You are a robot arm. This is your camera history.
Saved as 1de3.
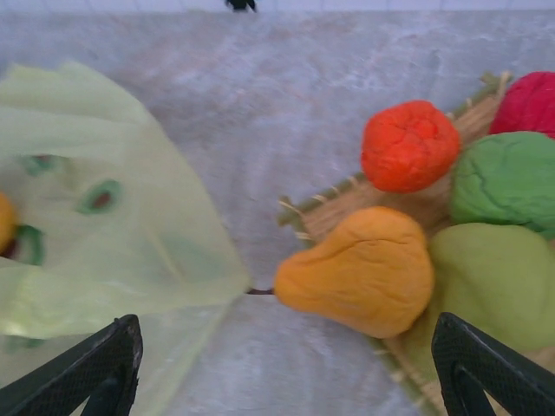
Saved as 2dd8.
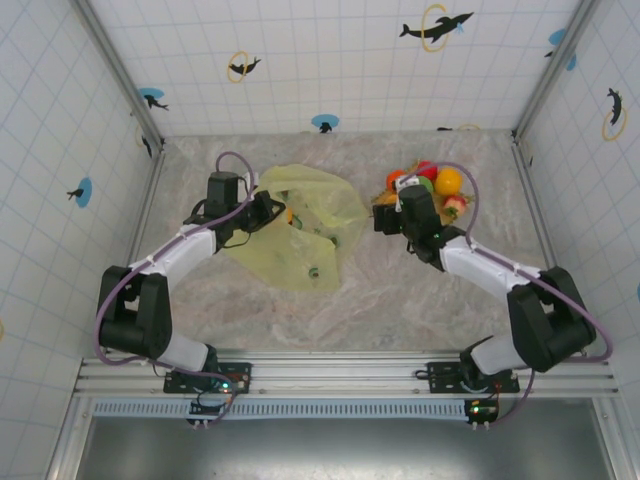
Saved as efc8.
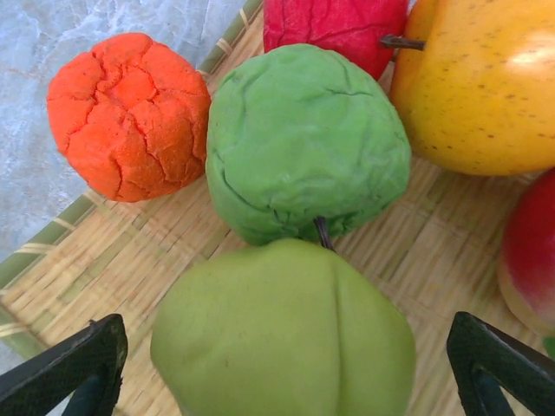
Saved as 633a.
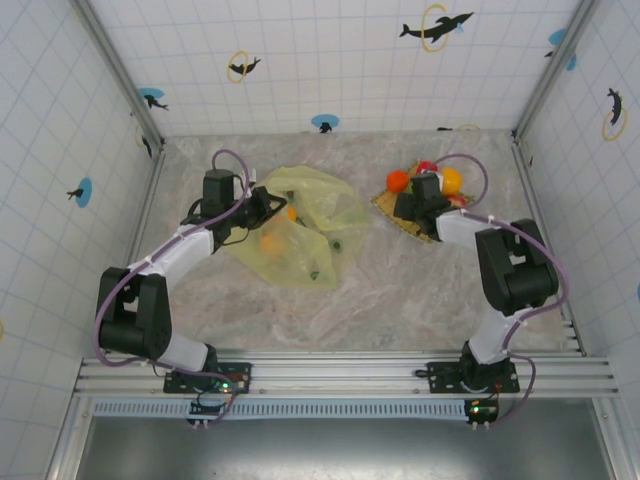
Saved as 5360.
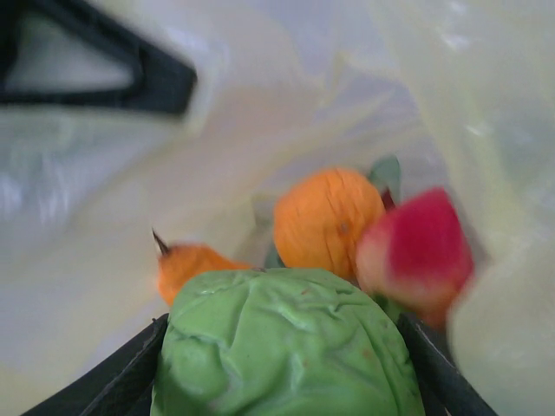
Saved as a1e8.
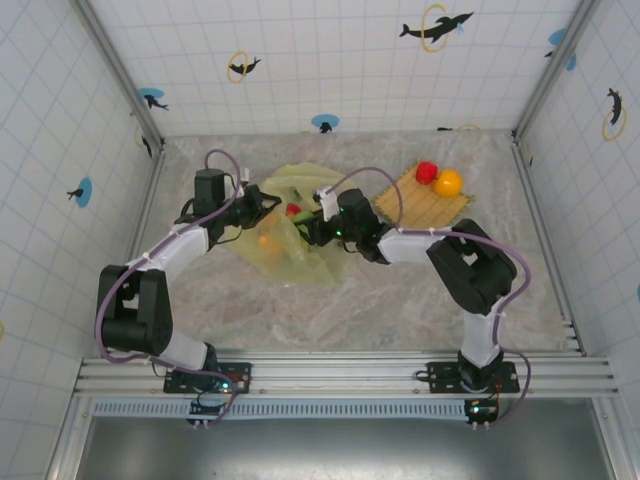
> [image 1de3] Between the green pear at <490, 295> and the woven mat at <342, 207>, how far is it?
I get 11.4 centimetres.
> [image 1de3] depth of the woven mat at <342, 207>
Somewhere near 24.6 centimetres.
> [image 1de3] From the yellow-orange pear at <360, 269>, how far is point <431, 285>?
It's about 3.5 centimetres.
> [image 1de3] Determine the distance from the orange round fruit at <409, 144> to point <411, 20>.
About 23.5 centimetres apart.
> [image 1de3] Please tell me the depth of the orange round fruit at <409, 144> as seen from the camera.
That's 20.9 centimetres.
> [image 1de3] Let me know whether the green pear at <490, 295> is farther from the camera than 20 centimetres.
No
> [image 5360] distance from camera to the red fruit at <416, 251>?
Estimated at 15.1 centimetres.
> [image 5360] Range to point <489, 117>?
About 23.2 centimetres.
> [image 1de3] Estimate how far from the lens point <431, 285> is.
About 16.2 centimetres.
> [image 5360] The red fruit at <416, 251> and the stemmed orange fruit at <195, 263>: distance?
Just about 10.8 centimetres.
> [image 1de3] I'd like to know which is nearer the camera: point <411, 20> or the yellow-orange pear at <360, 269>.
It's the yellow-orange pear at <360, 269>.
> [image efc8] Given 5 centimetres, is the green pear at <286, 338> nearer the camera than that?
No
